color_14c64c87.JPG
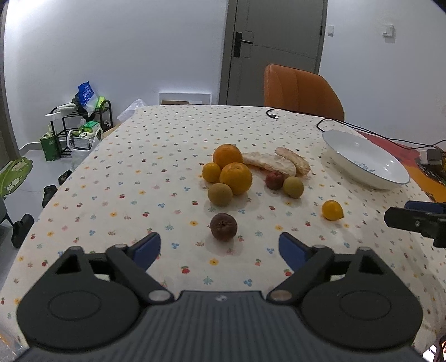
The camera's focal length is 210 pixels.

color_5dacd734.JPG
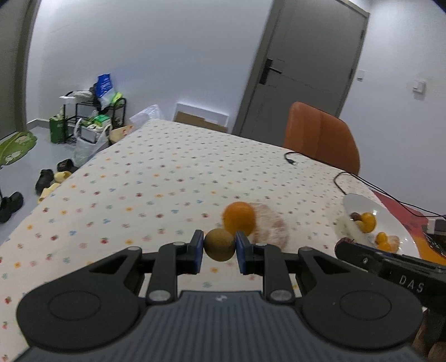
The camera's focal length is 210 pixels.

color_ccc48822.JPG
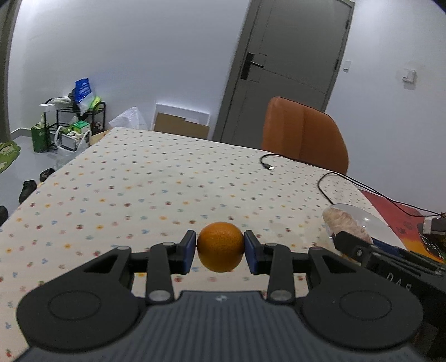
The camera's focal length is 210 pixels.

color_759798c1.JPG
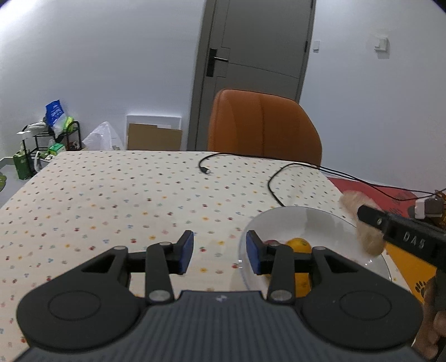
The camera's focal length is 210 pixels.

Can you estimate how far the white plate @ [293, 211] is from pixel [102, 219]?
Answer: 11.0 in
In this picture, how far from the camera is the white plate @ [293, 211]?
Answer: 11.3 in
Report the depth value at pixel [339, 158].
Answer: 44.6 in
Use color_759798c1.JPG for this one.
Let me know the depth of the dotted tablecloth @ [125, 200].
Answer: 12.3 in
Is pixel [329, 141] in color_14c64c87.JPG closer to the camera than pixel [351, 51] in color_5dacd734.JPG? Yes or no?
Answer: yes
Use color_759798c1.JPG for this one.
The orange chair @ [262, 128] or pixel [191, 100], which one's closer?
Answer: the orange chair @ [262, 128]
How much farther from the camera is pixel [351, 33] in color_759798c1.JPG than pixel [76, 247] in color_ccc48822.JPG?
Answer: 26.3 in
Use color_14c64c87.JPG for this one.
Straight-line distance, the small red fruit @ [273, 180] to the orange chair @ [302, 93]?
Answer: 28.5 in
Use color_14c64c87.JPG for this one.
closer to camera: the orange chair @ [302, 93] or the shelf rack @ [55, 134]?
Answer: the orange chair
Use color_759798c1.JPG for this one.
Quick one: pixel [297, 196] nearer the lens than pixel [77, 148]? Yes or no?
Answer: yes
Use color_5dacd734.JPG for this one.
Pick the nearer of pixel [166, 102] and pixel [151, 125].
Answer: pixel [151, 125]
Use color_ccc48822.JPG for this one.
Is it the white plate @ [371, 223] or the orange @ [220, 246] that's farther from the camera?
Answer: the white plate
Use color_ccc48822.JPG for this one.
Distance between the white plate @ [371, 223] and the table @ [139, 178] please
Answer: 17.0 in
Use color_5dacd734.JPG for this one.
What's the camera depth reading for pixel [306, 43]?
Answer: 53.2 in
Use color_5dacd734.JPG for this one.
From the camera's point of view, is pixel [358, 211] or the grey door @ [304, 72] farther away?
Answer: the grey door @ [304, 72]
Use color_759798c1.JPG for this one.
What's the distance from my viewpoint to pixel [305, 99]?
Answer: 60.1 in
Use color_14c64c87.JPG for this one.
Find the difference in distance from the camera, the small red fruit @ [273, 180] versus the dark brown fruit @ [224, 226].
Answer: 3.1 in
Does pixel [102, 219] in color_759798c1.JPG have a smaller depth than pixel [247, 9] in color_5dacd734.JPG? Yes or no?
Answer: yes
